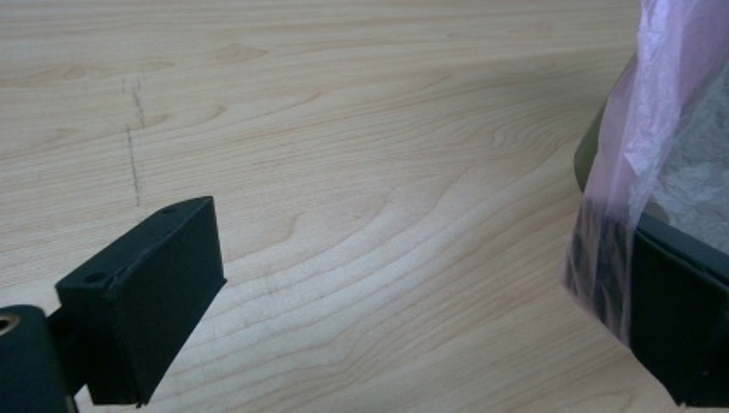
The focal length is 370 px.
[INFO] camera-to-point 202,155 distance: 206mm.
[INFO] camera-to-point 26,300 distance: 143mm.
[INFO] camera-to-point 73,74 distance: 234mm.
